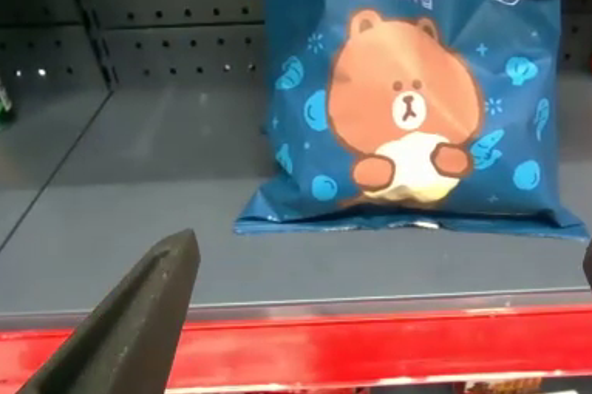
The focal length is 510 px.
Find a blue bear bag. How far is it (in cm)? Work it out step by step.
Location: (411, 124)
Endpoints: (269, 111), (555, 111)
Size in the image = 555 - 269 = 286 px
Actual size: about 15.5 cm
Depth = focal length * actual size / size in the image = 510 * 15.5 / 286 = 27.6 cm
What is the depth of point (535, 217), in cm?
29.7
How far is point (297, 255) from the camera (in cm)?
28.7
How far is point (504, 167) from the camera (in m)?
0.267
